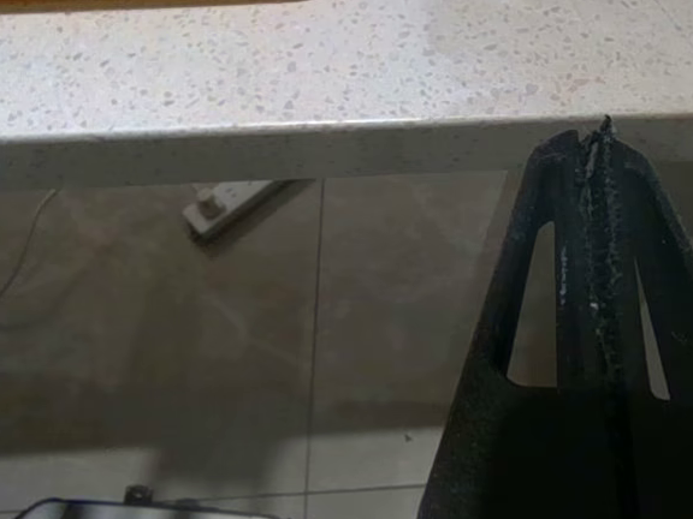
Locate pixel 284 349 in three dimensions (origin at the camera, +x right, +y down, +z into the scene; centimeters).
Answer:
(-9.3, 14.3, 131.5)

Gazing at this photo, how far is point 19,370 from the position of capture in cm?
137.1

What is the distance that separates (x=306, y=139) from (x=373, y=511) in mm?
964

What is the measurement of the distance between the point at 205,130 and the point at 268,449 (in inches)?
39.32

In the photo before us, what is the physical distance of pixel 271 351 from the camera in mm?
1316

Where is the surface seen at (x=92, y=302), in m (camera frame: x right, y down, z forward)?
(-0.412, 0.067, 1.406)

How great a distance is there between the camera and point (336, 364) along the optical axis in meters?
1.288

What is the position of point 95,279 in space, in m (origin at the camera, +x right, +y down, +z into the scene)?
(-0.413, 0.029, 1.426)

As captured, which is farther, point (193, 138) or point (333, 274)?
point (333, 274)

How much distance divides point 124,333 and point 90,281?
0.121m

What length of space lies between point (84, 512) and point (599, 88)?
80.9cm

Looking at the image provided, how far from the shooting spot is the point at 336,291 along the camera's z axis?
1.347 m

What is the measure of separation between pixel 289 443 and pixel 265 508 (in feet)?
0.318

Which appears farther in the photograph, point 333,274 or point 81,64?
point 333,274

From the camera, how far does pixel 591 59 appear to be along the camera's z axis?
291 mm

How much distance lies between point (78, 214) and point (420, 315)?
0.636 m

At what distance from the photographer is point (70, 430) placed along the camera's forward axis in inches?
51.82

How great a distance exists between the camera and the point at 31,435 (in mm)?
1323

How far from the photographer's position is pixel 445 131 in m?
0.299

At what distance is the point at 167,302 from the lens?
138.6 centimetres
